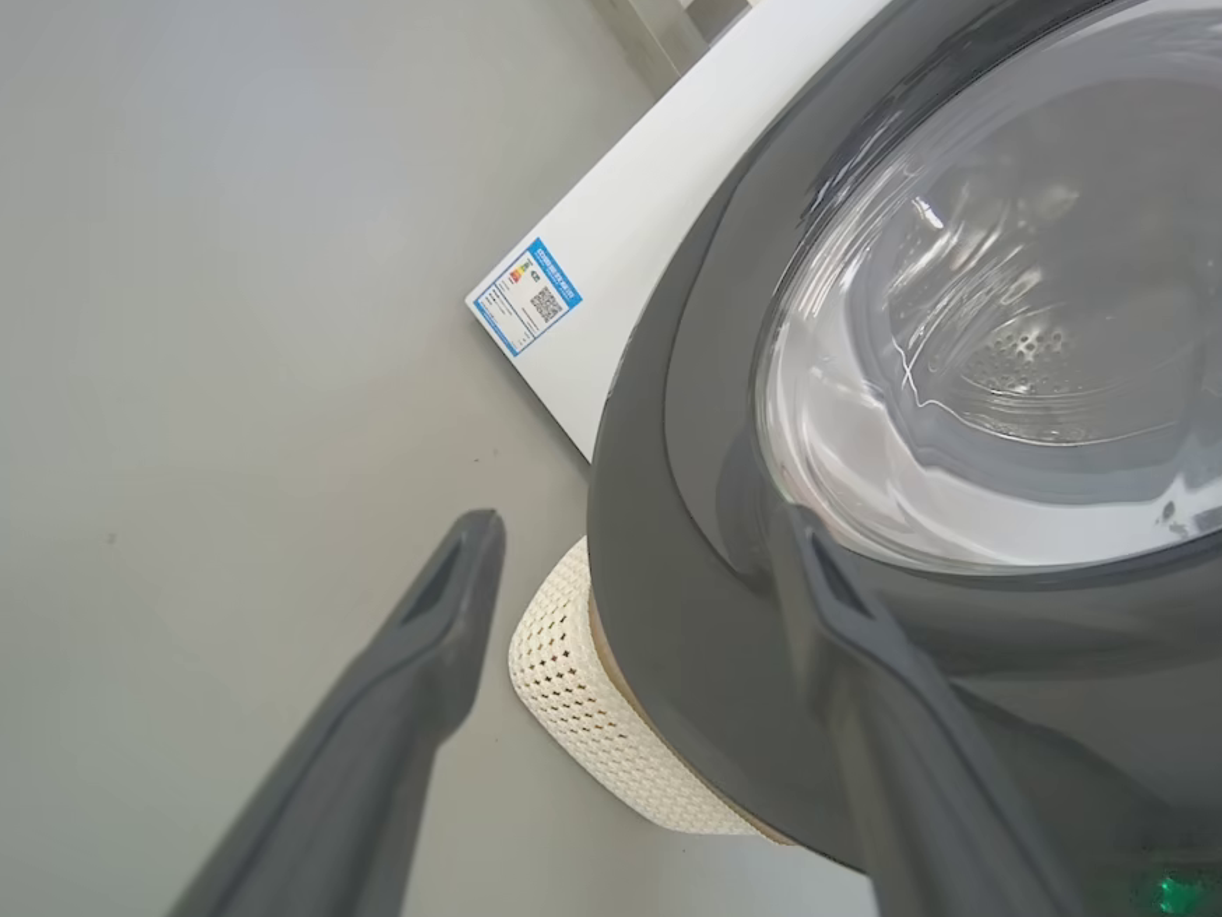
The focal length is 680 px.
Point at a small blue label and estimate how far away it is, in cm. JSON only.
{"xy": [527, 301], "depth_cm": 62.7}
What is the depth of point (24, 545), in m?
0.358
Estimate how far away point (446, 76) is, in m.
0.727
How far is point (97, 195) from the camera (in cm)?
43.6
